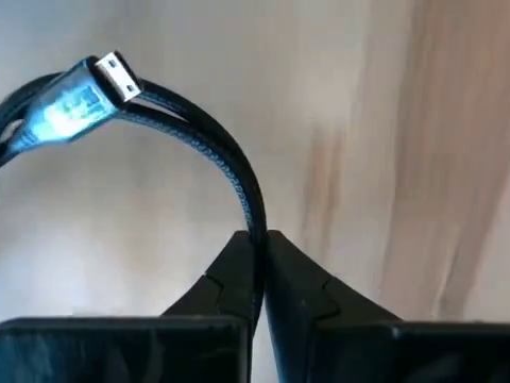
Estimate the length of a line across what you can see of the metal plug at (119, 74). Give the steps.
Physical span ≈ 1.1 cm
Edge pixels: (105, 56), (136, 96)
Span in pixels = √((136 − 105)² + (96 − 56)²) = 51 px
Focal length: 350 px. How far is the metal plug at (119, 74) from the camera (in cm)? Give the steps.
Distance from the camera = focal length × physical span ÷ span in pixels = 350 × 1.1 ÷ 51 = 7.5 cm
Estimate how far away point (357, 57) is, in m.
0.112
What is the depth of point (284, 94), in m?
0.116
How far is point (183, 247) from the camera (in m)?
0.134
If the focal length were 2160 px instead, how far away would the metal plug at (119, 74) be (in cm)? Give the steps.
Distance from the camera = focal length × physical span ÷ span in pixels = 2160 × 1.1 ÷ 51 = 46.6 cm
